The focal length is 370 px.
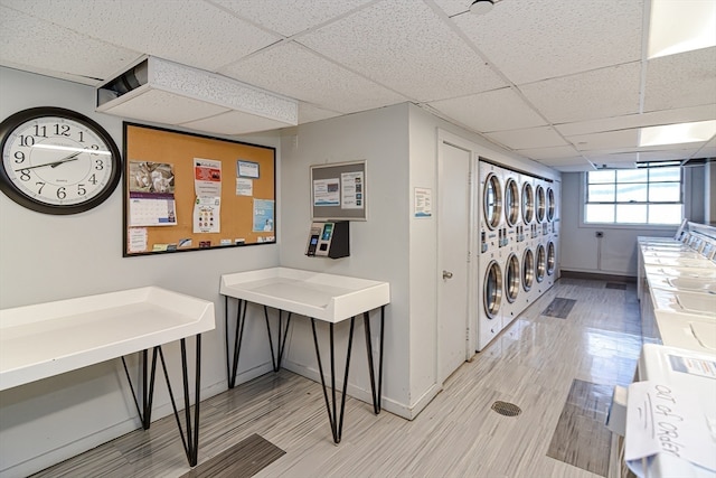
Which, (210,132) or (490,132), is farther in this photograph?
(490,132)

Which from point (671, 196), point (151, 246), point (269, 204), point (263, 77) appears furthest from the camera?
point (671, 196)

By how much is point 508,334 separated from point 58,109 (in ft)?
14.9

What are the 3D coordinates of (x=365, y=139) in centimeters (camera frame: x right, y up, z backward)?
(5, 75, -275)

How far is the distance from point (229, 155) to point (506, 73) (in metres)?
2.10

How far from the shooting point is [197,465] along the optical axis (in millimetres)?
2139

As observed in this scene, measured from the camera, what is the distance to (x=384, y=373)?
2736mm

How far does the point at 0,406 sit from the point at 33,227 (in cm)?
96

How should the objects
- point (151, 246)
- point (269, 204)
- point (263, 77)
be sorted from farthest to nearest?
point (269, 204) → point (151, 246) → point (263, 77)

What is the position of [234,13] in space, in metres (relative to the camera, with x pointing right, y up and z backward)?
(-0.46, 0.84, -1.36)

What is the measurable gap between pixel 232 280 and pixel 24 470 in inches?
61.5

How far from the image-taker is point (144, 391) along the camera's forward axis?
8.09ft

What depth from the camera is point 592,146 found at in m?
4.19

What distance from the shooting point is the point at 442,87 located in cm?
221

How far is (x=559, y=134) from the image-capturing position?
3568 mm

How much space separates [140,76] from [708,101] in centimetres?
355

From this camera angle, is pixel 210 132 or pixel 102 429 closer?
pixel 102 429

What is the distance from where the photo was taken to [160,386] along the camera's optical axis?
2580mm

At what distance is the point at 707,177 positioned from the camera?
5699 millimetres

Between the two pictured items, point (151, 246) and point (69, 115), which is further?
point (151, 246)

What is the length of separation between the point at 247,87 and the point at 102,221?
4.03 feet

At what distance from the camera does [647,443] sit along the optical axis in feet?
2.39

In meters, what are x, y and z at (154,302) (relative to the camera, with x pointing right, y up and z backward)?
(-1.33, -0.42, -2.38)
